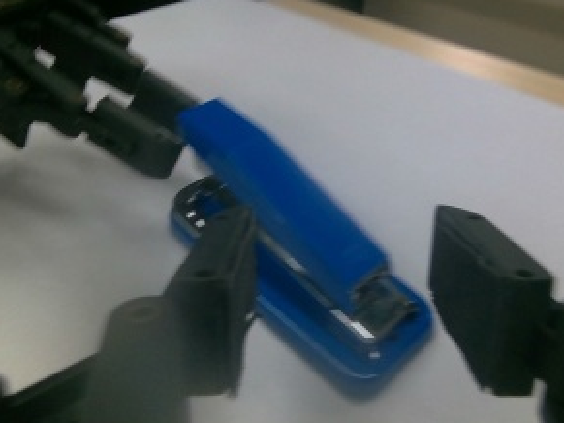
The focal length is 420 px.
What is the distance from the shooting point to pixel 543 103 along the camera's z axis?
29.5 cm

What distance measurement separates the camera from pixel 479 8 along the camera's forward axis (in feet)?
4.14

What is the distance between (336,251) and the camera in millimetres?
148

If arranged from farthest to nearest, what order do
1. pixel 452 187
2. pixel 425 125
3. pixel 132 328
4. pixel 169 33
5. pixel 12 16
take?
1. pixel 169 33
2. pixel 425 125
3. pixel 452 187
4. pixel 12 16
5. pixel 132 328

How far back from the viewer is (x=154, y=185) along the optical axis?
247mm

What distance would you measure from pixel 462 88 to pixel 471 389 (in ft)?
0.80

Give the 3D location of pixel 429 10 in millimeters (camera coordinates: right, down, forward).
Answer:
(491, -669, 1371)

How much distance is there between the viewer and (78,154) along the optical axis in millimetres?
274

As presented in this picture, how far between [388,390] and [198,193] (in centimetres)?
12.5

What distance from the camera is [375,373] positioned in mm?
145

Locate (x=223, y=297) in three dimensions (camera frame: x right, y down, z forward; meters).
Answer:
(-0.009, 0.014, 0.067)

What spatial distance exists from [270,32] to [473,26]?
1.15 metres

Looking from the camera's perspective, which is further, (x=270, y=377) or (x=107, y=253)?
(x=107, y=253)

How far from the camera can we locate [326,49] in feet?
1.26

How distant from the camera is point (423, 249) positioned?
7.83 inches

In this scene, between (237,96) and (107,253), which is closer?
(107,253)

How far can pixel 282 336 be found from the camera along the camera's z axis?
0.17 meters

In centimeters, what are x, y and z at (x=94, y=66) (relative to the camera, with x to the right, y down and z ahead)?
(-9.7, -7.5, 22.2)

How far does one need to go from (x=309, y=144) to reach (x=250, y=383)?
6.27 inches

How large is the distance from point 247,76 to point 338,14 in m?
0.23

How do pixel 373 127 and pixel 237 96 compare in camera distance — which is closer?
pixel 373 127

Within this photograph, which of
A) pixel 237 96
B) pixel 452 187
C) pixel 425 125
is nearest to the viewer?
pixel 452 187

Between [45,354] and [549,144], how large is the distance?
29.5cm
